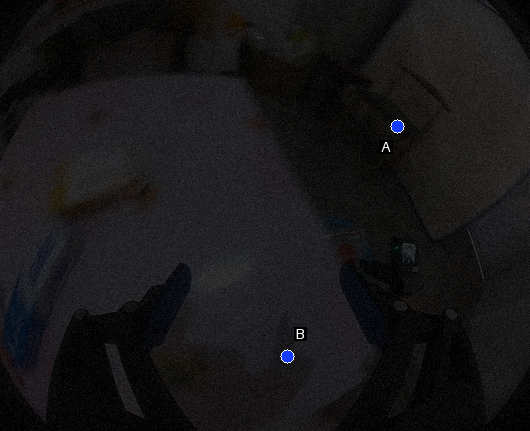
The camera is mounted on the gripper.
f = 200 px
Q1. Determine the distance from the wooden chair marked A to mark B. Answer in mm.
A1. 1054 mm.

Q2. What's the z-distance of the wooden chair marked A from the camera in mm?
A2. 794 mm.

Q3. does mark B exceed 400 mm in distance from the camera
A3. No.

